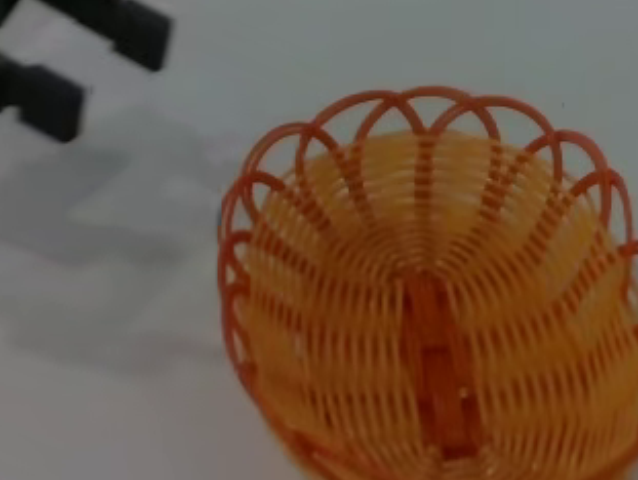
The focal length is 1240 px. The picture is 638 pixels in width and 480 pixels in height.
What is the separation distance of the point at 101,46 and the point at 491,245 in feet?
0.76

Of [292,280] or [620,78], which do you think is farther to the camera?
[620,78]

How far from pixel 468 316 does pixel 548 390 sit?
4.1cm

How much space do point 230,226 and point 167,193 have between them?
0.326 feet

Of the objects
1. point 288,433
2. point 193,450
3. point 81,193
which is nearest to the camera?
point 288,433

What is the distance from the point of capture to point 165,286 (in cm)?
41.9

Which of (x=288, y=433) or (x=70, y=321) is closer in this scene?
(x=288, y=433)

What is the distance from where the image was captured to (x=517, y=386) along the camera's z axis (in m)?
0.36

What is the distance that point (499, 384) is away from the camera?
0.36m

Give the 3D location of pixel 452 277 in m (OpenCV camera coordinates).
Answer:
(0.043, 0.012, 0.397)

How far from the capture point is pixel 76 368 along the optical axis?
1.288 ft

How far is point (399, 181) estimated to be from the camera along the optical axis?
0.41 meters

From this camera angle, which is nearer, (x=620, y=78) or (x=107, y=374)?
(x=107, y=374)

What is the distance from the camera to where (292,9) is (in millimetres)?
566

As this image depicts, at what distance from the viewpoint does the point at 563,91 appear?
19.28 inches

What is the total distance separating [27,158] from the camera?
1.600 ft

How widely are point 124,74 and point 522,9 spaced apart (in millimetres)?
176

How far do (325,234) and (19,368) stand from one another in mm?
104

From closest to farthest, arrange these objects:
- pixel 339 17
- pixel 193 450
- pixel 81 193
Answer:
pixel 193 450 → pixel 81 193 → pixel 339 17

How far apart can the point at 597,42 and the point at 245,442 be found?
0.25 metres

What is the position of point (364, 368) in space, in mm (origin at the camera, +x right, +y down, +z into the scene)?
(13, 38, 368)

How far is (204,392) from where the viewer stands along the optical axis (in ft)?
1.24

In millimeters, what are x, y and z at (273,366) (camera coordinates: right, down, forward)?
(-13, 35, 349)
